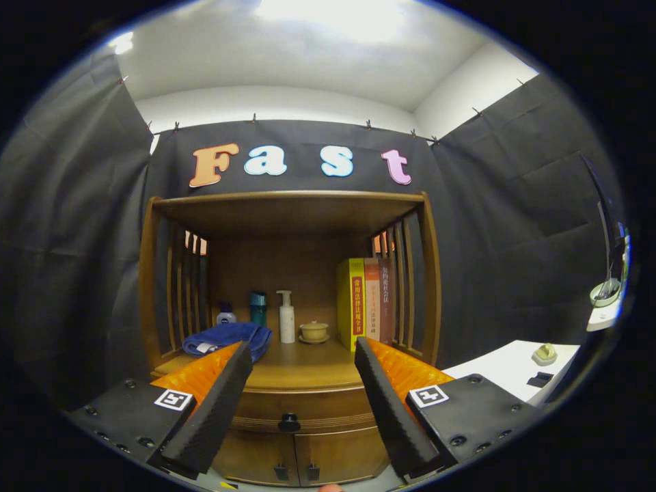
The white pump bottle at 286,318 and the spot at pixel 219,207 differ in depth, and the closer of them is the spot at pixel 219,207.
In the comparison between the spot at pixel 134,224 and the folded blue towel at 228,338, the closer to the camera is the folded blue towel at 228,338.
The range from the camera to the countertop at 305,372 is 44.6 centimetres.
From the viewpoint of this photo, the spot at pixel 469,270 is 121.7 centimetres away.
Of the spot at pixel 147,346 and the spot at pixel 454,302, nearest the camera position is the spot at pixel 147,346.
